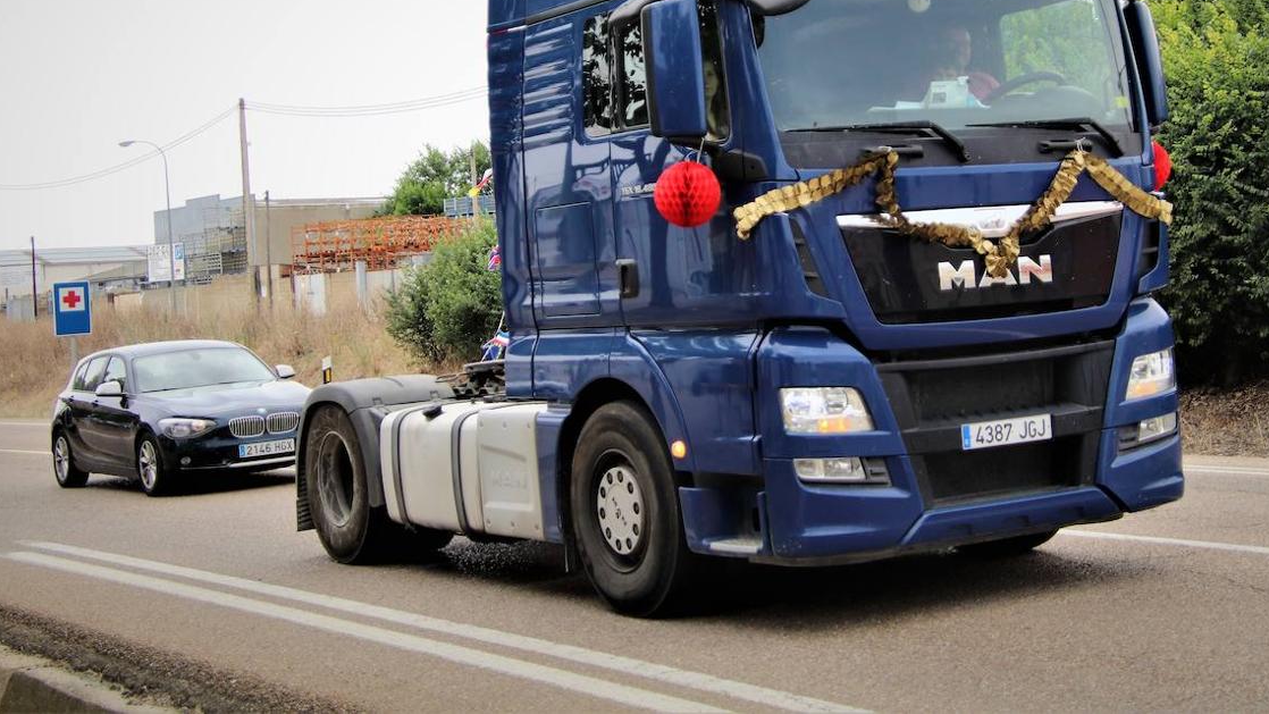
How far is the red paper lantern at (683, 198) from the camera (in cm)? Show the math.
Opposite edges: (653, 193), (722, 193)
Physical size: about 29.4 cm
Apparent size = 722 - 653 = 69 px
Focal length: about 1730 px
Depth = focal length * physical size / apparent size = 1730 * 29.4 / 69 = 737.1 cm
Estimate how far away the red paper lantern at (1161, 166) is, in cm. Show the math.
Opposite edges: (1157, 140), (1159, 191)
Physical size: about 24.7 cm
Apparent size = sqrt((1159 - 1157)^2 + (191 - 140)^2) = 51 px
Depth = focal length * physical size / apparent size = 1730 * 24.7 / 51 = 837.9 cm
